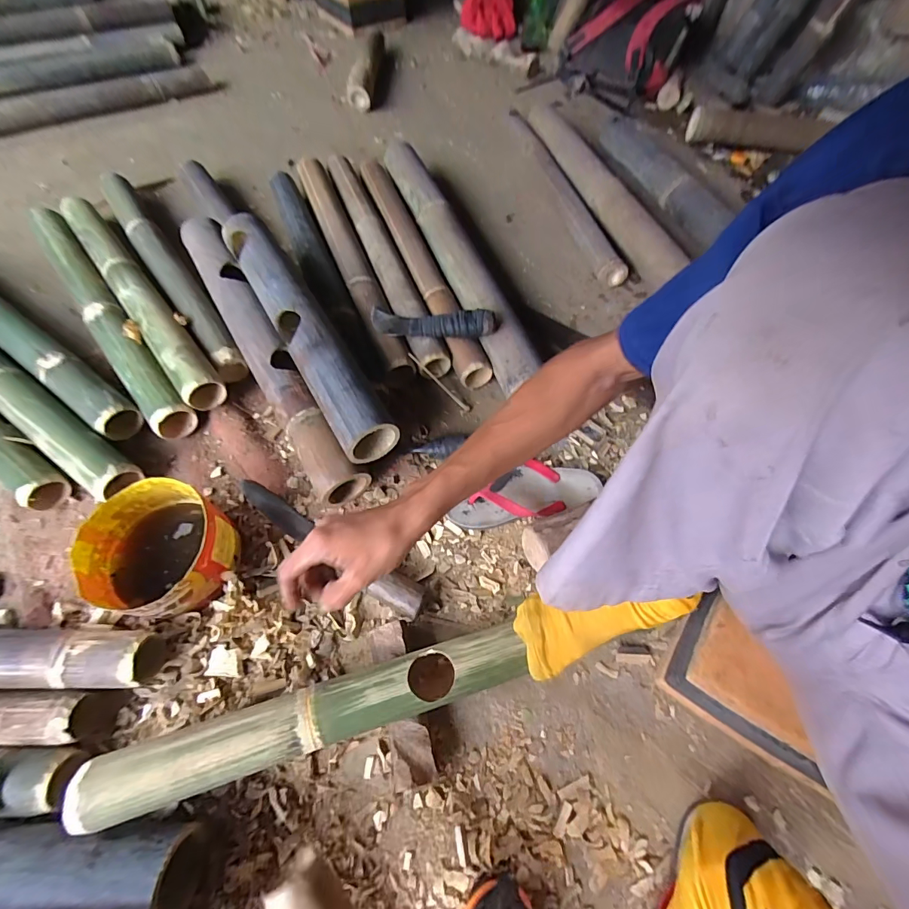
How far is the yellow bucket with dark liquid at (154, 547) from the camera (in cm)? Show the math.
Endpoints: (70, 547), (239, 547)
True size ≈ 20.9 cm
Size in the image = 239 − 70 = 169 px
Focal length ≈ 420 px
Distance from the camera = focal length × true size / size in the image = 420 × 20.9 / 169 = 51.9 cm
